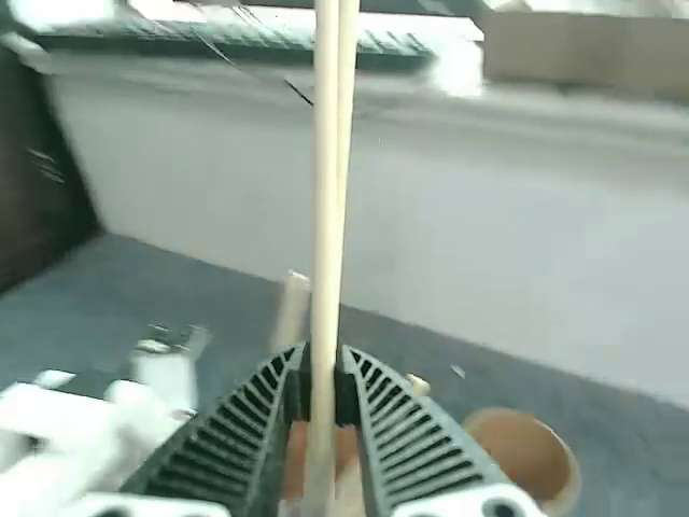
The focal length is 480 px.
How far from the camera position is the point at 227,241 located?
67.4 cm

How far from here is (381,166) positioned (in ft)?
1.669

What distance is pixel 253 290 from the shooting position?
64.3 centimetres

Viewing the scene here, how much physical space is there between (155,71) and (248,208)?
0.185m

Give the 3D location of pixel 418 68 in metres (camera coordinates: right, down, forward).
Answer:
(0.053, -0.165, 0.422)

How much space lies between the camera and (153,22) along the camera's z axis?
0.533m

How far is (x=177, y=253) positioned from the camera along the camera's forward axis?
72.2 cm

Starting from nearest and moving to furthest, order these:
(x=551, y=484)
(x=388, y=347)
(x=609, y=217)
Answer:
1. (x=551, y=484)
2. (x=609, y=217)
3. (x=388, y=347)

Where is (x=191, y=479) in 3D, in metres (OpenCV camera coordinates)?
(-0.028, 0.037, 0.081)

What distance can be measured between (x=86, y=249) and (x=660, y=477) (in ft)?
2.508

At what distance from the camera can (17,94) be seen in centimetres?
63.5

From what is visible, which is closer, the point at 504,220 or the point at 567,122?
the point at 567,122

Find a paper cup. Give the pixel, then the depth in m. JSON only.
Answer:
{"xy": [528, 457], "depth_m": 0.383}

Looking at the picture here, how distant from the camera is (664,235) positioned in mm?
425

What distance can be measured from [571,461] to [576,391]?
16.8cm

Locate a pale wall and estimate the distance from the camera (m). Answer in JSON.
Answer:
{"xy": [483, 237], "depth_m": 0.501}

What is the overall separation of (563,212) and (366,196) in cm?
20.2

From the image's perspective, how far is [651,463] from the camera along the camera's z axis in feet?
1.379

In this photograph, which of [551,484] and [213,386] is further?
[213,386]
